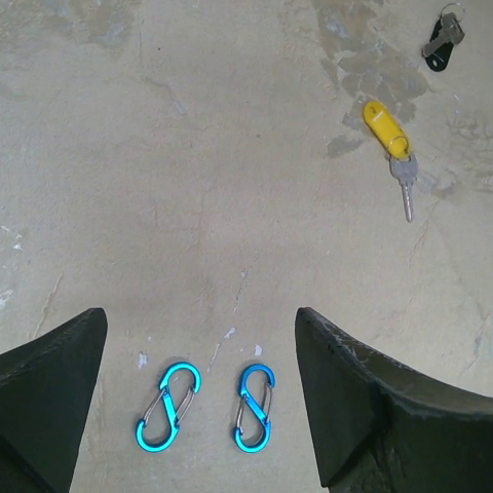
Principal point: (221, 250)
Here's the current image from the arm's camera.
### Estimate where the blue clip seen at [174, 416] is relative to the camera in 3D, returning x, y, z in inches with axes x right, y down, z forward.
(-1.1, 3.7, 8.8)

### Where in 3D space is the yellow-tagged key, relative to the camera? Use the camera axes x right, y down, z forward and give the answer in inches.
(4.5, -3.8, 11.4)

